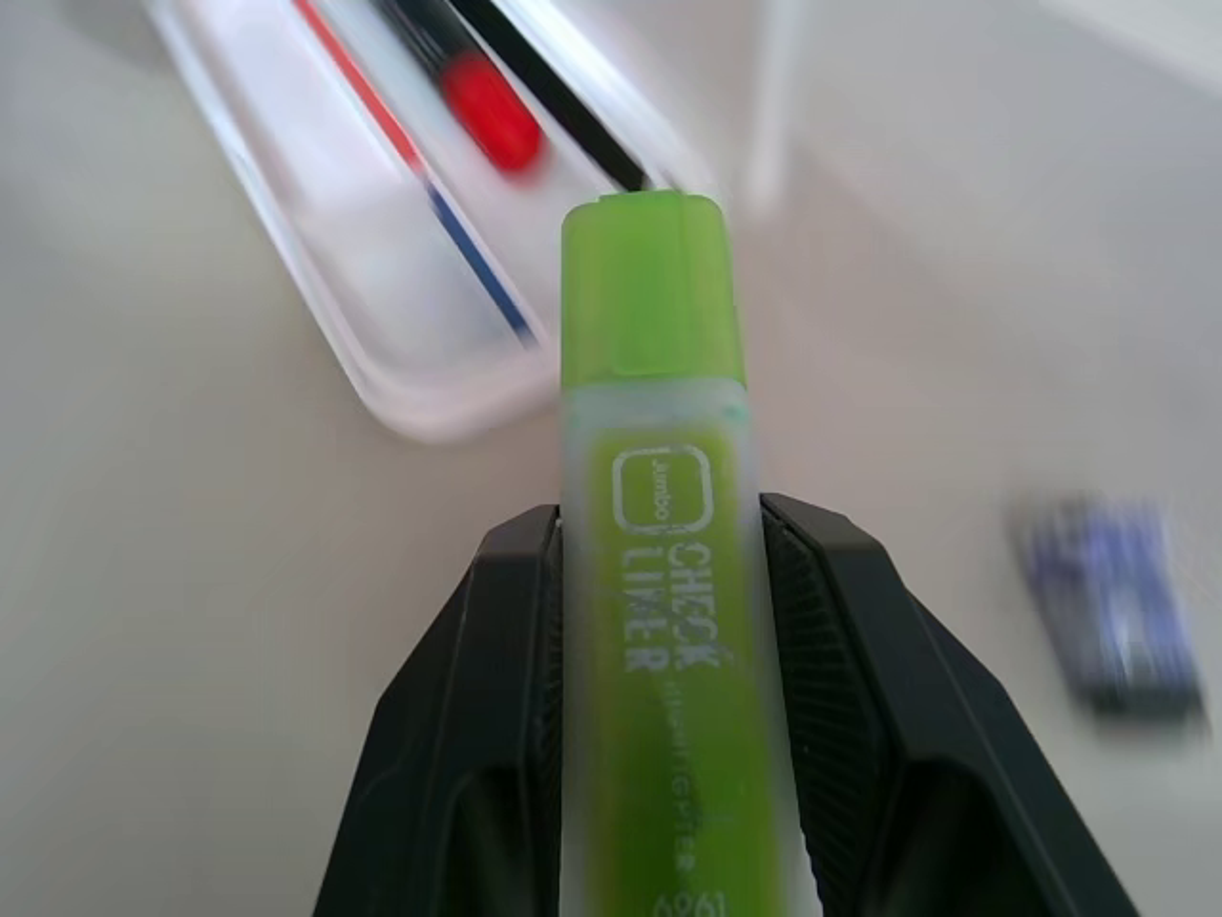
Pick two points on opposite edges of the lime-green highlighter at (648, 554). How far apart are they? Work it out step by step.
Physical size ≈ 2.2 cm
Edge pixels: (570, 555), (763, 553)
Apparent size = √((763 - 570)² + (555 - 553)²) = 193 px
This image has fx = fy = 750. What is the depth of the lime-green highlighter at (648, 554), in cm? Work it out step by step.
Depth = focal length × physical size / apparent size = 750 × 2.2 / 193 = 8.5 cm
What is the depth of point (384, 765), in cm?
5.9
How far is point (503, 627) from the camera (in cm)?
6.8
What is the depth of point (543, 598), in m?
0.073
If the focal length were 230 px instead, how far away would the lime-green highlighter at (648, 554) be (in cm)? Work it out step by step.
Depth = focal length × physical size / apparent size = 230 × 2.2 / 193 = 2.6 cm
